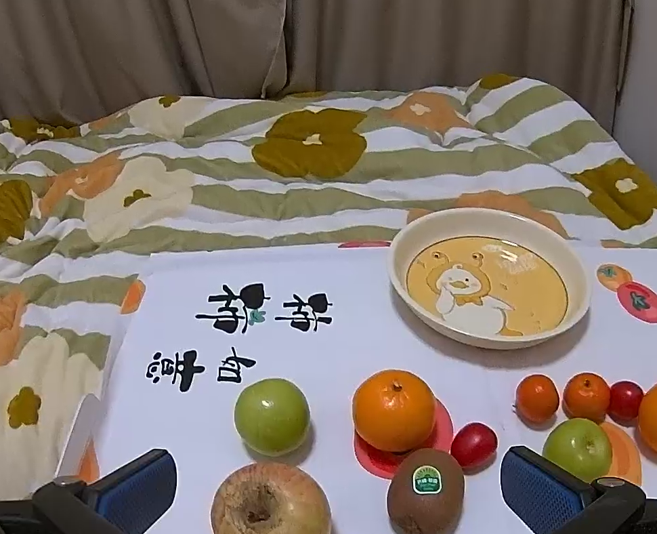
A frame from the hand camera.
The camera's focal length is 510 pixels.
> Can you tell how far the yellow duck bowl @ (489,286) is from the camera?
Approximately 47.2 centimeters.
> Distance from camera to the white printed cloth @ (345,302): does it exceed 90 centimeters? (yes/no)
No.
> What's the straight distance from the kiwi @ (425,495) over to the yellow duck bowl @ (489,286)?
Looks like 24.6 centimeters.
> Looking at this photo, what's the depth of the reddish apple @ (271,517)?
It's 26.0 centimeters away.
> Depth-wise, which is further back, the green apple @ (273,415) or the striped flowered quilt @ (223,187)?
The more distant is the striped flowered quilt.
